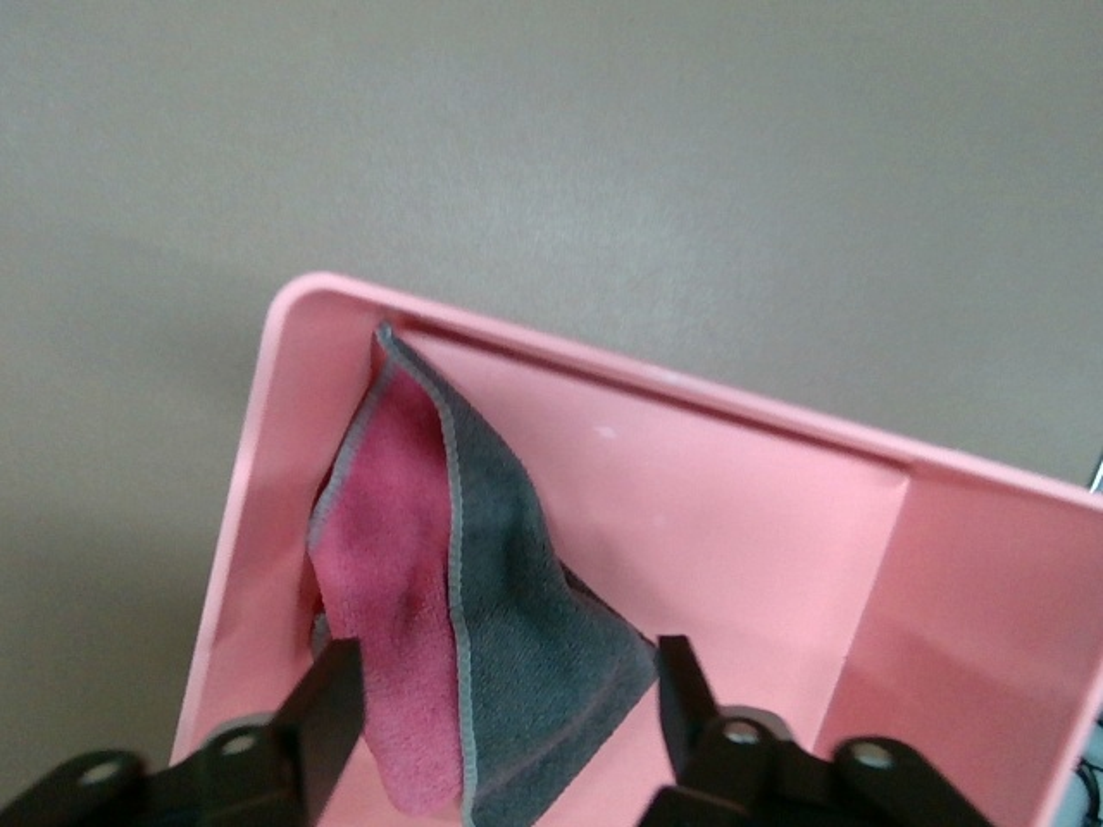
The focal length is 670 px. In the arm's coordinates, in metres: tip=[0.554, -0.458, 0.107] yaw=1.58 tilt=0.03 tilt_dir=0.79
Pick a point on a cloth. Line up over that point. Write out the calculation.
Cloth: at (467, 588)
Where the gripper would land: (518, 552)
Gap right in the image ≈ -0.018 m
Gap up in the image ≈ -0.009 m
Image right, in the arm's axes = (cos(yaw), sin(yaw)) = (cos(1.58), sin(1.58)) = (-0.009, 1.000)
Image up, in the arm's axes = (-sin(yaw), cos(yaw)) = (-1.000, -0.009)
Move = gap right · image right + gap up · image up = -0.018 · (-0.009, 1.000) + (-0.009) · (-1.000, -0.009) = (0.009, -0.018) m
Goal = tip + move = (0.554, -0.458) + (0.009, -0.018) = (0.563, -0.476) m
Length of the move = √(0.009² + (-0.018)²) = 0.02012 m
Lined up to begin with (within 0.02 m)? 0.02012 ≥ 0.02, so no
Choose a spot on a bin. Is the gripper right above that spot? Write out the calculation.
Bin: at (261, 448)
Where the gripper would land: (518, 552)
Gap right in the image ≈ -0.064 m
Gap up in the image ≈ 0.052 m
Image right, in the arm's axes = (cos(yaw), sin(yaw)) = (cos(1.58), sin(1.58)) = (-0.009, 1.000)
Image up, in the arm's axes = (-sin(yaw), cos(yaw)) = (-1.000, -0.009)
Move = gap right · image right + gap up · image up = -0.064 · (-0.009, 1.000) + 0.052 · (-1.000, -0.009) = (-0.051, -0.064) m
Goal = tip + move = (0.554, -0.458) + (-0.051, -0.064) = (0.503, -0.522) m
Length of the move = √((-0.051)² + (-0.064)²) = 0.082 m
Lined up (within 0.02 m)? 0.082 ≥ 0.02, so no
